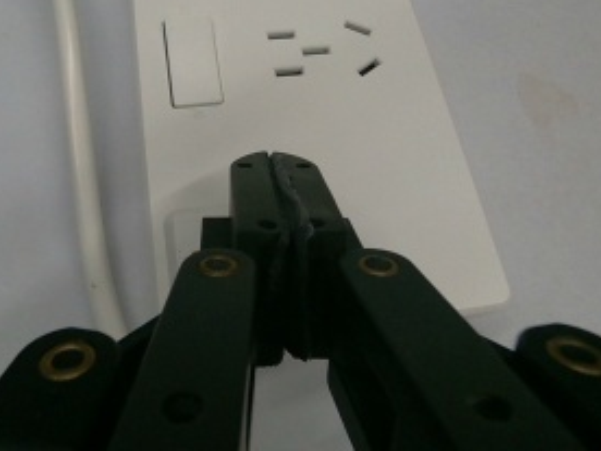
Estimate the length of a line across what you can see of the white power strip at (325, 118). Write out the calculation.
Real size ≈ 8.3 cm
Opposite edges: (145, 133), (447, 108)
Size in pixels = √((447 − 145)² + (133 − 108)²) = 303 px
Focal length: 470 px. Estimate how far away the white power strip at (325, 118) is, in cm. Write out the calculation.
Distance = focal length × real size ÷ size in pixels = 470 × 8.3 ÷ 303 = 12.9 cm
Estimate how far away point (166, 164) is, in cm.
12.1
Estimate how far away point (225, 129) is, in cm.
12.5
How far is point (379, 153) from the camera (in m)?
0.125
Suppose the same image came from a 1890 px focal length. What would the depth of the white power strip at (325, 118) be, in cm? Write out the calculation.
Distance = focal length × real size ÷ size in pixels = 1890 × 8.3 ÷ 303 = 51.8 cm
